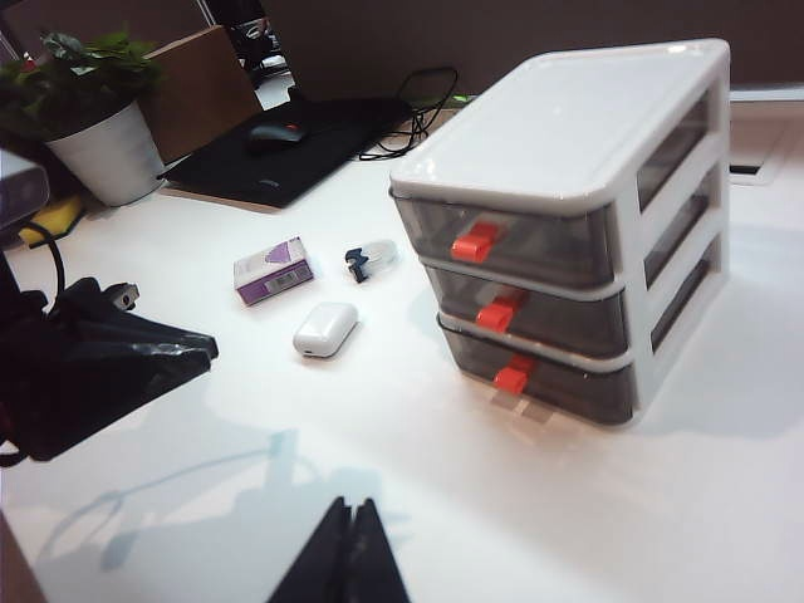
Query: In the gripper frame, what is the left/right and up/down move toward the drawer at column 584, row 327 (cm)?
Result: You'd move 9.5 centimeters to the right and 8.4 centimeters down.
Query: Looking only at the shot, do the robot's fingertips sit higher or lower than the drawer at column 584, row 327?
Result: The robot's fingertips are lower in the shot.
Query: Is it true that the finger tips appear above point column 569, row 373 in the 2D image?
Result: No.
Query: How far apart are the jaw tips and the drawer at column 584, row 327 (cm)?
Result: Around 22.2 centimeters to the drawer at column 584, row 327.
